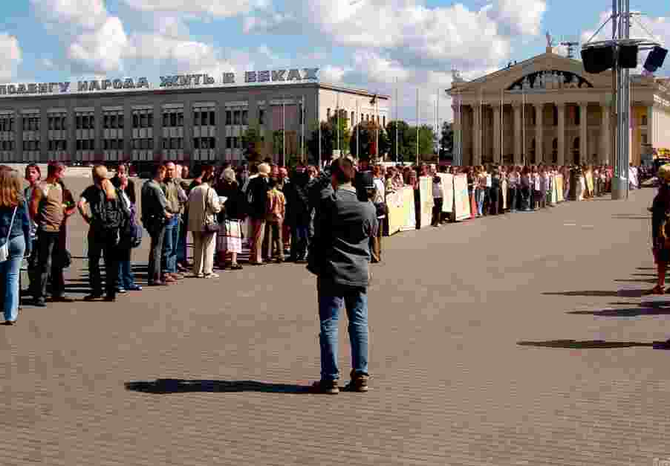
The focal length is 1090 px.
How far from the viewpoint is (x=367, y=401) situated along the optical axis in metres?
8.89

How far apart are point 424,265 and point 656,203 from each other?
19.7 ft

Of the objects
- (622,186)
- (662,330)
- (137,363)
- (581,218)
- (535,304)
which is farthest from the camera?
(622,186)

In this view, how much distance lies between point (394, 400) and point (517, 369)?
185cm

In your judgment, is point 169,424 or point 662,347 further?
point 662,347

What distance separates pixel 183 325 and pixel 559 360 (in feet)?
15.7

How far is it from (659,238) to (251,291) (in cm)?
628

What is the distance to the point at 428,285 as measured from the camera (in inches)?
704

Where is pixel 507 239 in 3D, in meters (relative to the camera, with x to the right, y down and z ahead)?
(4.56, 0.18, 28.76)

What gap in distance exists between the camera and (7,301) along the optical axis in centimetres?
1340

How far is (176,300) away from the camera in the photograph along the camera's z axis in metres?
15.9

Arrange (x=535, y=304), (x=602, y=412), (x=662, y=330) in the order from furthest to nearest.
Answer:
1. (x=535, y=304)
2. (x=662, y=330)
3. (x=602, y=412)

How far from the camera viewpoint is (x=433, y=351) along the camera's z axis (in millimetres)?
11224

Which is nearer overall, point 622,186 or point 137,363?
point 137,363

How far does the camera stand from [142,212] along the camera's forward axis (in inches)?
694

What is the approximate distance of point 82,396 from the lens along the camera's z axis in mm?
9000

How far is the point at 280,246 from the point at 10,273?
9.29 metres

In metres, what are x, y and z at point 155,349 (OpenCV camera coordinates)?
(-1.88, 1.23, 11.47)

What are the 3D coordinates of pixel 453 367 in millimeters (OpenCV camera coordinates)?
(1124, 1276, 10341)

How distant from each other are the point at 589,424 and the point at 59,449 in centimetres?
375

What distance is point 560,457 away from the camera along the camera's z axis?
23.1 feet

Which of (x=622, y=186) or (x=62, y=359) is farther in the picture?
(x=622, y=186)

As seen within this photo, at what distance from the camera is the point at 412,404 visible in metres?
8.69
